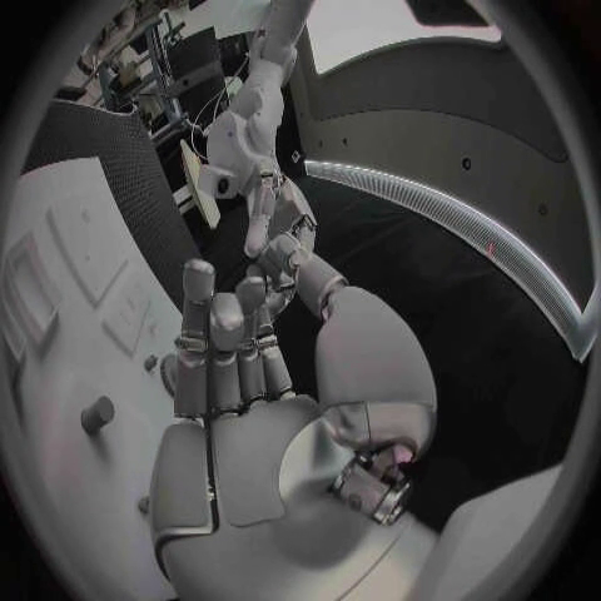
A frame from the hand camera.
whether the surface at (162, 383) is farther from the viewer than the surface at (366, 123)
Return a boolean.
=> false
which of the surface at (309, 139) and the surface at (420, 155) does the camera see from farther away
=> the surface at (309, 139)
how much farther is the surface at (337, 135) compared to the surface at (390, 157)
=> 37 cm
